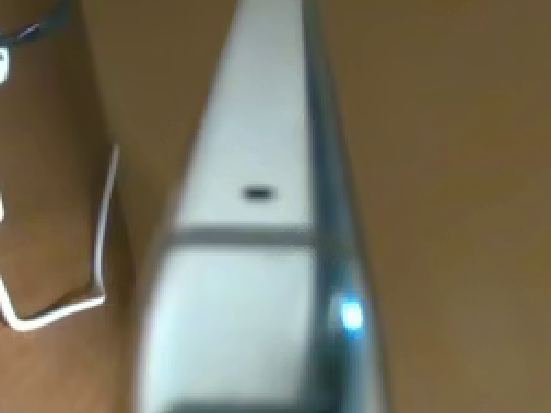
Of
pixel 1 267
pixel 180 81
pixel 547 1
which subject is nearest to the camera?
pixel 1 267

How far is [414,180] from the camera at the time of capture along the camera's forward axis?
856 mm

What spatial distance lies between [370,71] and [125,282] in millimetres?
395

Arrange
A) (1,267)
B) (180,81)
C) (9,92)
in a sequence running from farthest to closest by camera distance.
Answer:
(180,81), (9,92), (1,267)

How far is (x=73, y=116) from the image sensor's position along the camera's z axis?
2.634ft

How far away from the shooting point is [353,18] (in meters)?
0.853

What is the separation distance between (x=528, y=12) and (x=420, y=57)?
13.0 centimetres

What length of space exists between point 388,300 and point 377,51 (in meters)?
0.301

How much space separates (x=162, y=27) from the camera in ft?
2.931

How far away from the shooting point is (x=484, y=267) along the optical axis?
2.804 ft

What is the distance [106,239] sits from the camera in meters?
0.838

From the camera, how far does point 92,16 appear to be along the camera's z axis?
2.973 feet

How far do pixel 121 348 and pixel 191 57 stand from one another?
36.4 cm

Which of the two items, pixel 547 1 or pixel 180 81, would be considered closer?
pixel 547 1

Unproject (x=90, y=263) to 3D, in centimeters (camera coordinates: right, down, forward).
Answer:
(-20.3, 6.3, 78.2)

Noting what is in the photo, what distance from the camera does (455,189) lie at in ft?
2.789

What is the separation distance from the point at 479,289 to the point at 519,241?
0.243 feet

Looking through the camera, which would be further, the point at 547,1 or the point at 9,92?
the point at 547,1

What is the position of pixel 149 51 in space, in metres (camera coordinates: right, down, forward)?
(-0.156, -0.193, 0.898)

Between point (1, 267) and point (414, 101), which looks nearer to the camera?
point (1, 267)

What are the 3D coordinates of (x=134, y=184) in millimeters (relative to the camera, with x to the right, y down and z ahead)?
(-180, -27, 914)

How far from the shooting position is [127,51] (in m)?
0.903

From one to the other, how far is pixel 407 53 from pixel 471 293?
29.8 centimetres
